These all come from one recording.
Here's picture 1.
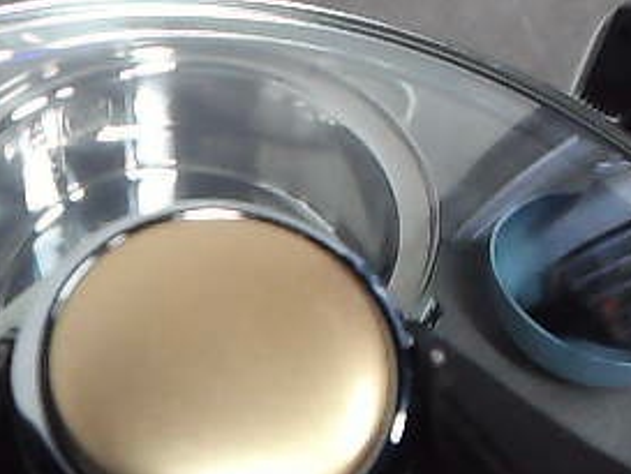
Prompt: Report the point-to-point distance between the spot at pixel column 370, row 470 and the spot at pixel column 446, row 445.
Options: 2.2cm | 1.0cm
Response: 1.0cm

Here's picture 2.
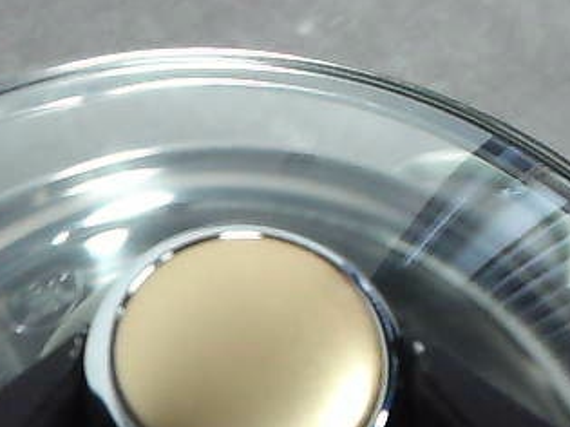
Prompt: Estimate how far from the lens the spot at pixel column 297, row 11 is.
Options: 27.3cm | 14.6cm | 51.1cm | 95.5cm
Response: 51.1cm

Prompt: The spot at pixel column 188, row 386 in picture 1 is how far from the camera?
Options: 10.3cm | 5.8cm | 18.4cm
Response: 10.3cm

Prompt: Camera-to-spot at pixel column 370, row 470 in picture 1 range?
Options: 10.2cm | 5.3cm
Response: 10.2cm

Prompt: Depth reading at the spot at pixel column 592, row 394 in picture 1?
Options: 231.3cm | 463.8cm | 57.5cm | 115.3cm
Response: 57.5cm

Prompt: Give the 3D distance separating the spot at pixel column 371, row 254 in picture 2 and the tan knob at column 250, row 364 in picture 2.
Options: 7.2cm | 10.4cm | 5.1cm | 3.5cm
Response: 7.2cm

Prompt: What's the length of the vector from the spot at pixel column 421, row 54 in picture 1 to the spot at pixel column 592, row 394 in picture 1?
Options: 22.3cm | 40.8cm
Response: 40.8cm

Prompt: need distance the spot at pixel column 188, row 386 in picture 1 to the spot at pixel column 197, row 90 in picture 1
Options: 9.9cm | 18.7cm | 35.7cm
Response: 9.9cm

